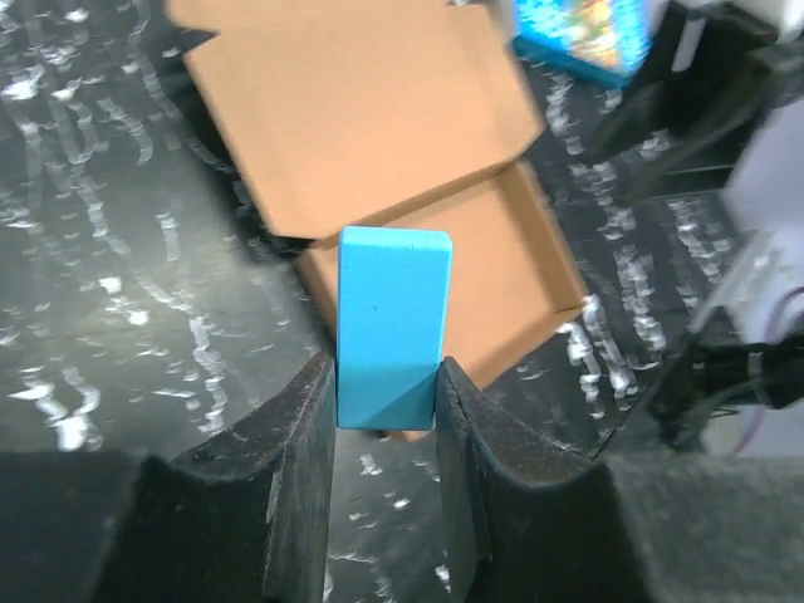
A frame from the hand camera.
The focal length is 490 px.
Prompt: If the camera image were flipped horizontally, on which side of the brown cardboard blank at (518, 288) would the small blue block at (395, 270) appear, right or left?
Options: right | left
Response: right

Prompt: If the brown cardboard blank were exchanged with the small blue block at (395, 270), would the brown cardboard blank have to travel leftward in the camera's view?
Options: no | yes
Response: yes

Prompt: Should a centred tool travel towards or away from the left side of the frame to grab the blue colourfully printed box at (593, 38)?
Options: away from | towards
Response: away from

Prompt: If a depth image from this camera shows near things brighter, would the brown cardboard blank appear brighter than the small blue block at (395, 270)?
Options: no | yes
Response: no

